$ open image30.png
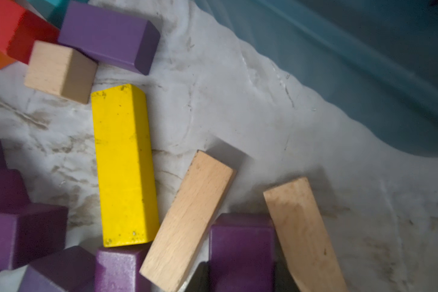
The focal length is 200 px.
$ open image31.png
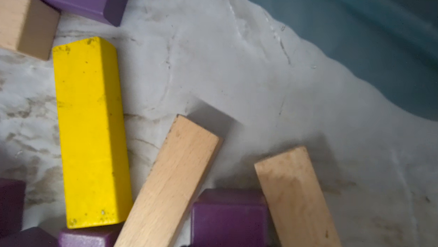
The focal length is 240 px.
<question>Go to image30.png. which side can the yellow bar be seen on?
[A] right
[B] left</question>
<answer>[B]</answer>
